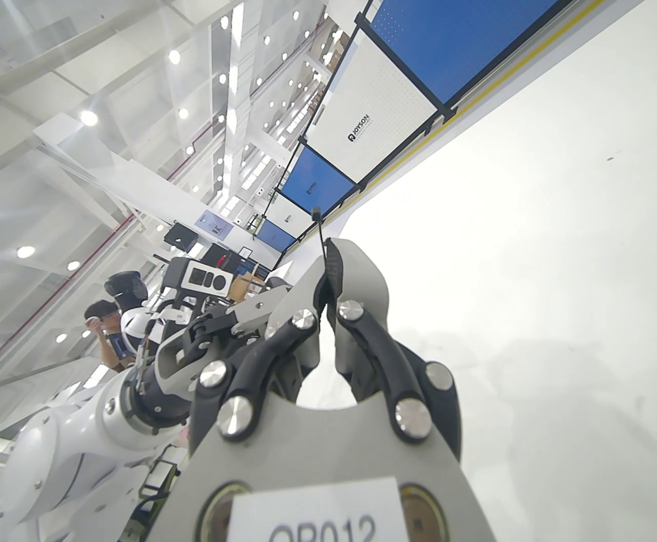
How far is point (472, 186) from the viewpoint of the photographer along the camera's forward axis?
0.31 metres

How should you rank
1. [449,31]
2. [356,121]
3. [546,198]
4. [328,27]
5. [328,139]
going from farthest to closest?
[328,27]
[328,139]
[356,121]
[449,31]
[546,198]

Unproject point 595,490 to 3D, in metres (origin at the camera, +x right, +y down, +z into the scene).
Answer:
(0.122, 0.107, 0.104)

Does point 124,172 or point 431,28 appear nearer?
point 431,28

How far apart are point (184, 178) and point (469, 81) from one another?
7.25 metres

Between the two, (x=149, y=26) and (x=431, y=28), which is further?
(x=149, y=26)

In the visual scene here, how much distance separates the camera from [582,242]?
167 mm

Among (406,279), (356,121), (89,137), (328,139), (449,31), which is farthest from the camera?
(89,137)

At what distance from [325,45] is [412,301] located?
9.72 meters

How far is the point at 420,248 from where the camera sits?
12.98 inches

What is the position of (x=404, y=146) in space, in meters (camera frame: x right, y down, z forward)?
(0.826, -1.269, 2.591)

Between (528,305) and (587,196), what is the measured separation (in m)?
0.10

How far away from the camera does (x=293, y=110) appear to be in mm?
7296

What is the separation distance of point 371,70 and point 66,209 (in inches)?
259.91

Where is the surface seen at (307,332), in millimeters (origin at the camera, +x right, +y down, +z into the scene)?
(-9, 28, 88)

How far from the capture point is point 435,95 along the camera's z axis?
2074 mm

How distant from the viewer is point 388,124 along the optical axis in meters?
2.45

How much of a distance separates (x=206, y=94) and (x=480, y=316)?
8.42 meters

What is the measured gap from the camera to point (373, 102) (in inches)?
91.40

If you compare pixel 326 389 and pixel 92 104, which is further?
pixel 92 104

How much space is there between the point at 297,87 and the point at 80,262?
770.0 cm

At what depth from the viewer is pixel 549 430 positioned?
12.9 cm

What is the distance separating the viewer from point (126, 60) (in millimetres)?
4521
